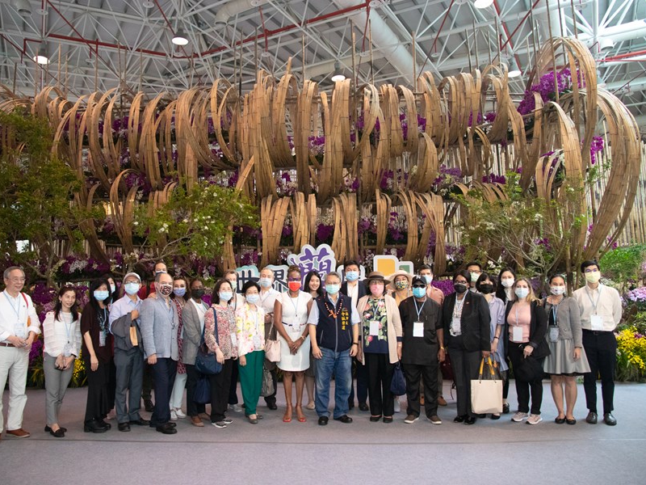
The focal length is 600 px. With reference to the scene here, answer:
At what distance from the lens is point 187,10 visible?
11832mm

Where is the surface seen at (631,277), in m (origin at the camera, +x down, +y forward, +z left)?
(0.51, 8.83, -4.47)

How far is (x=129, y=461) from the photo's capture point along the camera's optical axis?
3.22m

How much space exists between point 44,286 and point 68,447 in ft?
9.94

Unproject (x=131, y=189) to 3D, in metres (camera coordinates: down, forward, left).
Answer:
(-0.61, 6.88, 2.21)

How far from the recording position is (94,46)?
13.4 m

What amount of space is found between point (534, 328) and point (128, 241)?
4224 millimetres

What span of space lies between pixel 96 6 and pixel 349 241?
8900 millimetres

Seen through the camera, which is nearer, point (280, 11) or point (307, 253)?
point (307, 253)

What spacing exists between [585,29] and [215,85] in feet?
24.8

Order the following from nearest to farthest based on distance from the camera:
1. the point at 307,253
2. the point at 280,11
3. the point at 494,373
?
the point at 494,373 → the point at 307,253 → the point at 280,11

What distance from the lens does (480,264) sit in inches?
195

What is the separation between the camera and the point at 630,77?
15133 millimetres

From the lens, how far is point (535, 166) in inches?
248

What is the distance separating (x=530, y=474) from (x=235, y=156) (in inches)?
197

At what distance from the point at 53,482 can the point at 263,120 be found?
444 cm

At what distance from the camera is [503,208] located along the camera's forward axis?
5.18 meters

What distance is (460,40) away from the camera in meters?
13.6

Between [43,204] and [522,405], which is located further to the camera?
[43,204]

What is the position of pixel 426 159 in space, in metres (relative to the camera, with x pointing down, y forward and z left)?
(-0.89, 6.50, -1.11)

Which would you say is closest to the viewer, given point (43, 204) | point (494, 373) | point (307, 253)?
point (494, 373)

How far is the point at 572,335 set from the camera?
4.07 metres

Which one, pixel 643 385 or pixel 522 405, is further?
pixel 643 385
